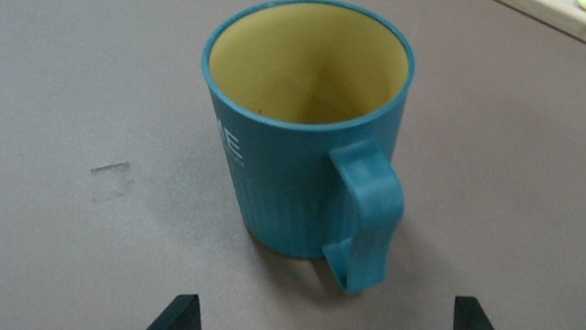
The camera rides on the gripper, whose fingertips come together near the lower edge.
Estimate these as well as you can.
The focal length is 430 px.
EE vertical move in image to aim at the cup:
up
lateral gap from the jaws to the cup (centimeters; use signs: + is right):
-0.5
